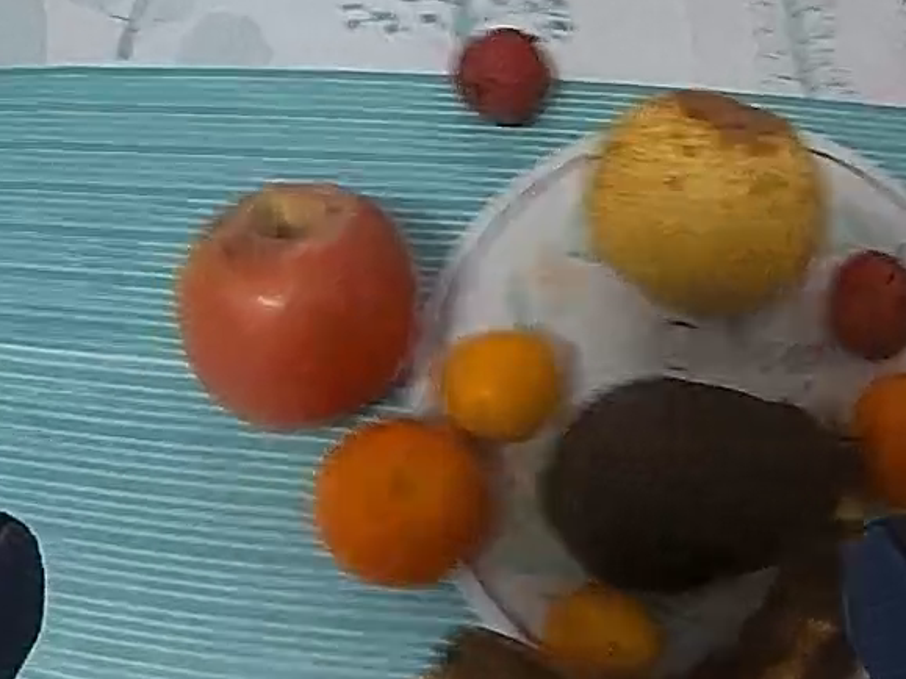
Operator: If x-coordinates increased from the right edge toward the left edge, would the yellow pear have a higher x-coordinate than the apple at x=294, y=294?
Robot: no
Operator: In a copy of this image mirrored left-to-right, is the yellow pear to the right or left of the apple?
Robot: left
